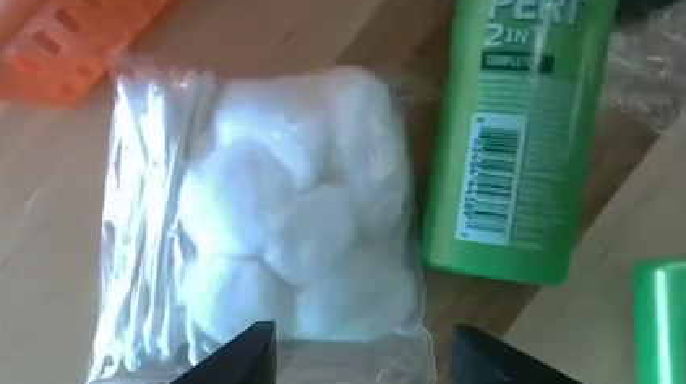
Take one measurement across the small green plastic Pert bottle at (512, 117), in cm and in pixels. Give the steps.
True span ≈ 3.8 cm
Edge pixels: (445, 107), (594, 129)
Span in pixels = √((594 − 445)² + (129 − 107)²) = 151 px
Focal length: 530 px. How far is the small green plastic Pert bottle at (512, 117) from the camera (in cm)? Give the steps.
Depth = focal length × true span ÷ span in pixels = 530 × 3.8 ÷ 151 = 13.3 cm
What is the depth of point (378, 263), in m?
0.14
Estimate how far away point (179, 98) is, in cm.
13.7
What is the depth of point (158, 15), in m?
0.16
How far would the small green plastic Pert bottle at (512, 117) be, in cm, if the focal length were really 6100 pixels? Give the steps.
Depth = focal length × true span ÷ span in pixels = 6100 × 3.8 ÷ 151 = 153.5 cm
